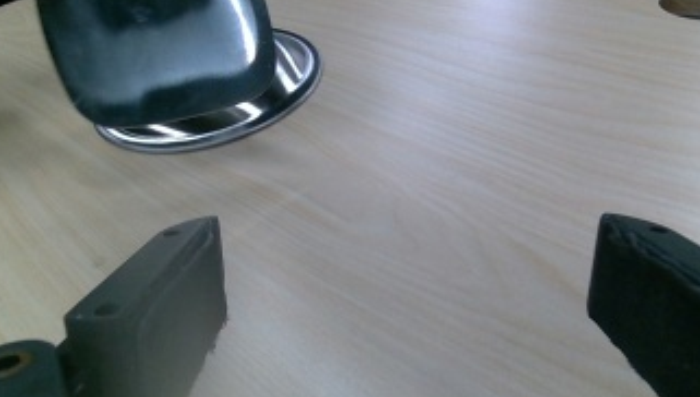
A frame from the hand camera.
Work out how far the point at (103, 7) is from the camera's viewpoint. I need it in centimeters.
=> 22
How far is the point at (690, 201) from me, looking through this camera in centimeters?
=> 19
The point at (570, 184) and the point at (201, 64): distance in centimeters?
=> 18
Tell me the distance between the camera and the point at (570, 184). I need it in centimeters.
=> 21
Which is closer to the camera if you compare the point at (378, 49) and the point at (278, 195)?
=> point at (278, 195)
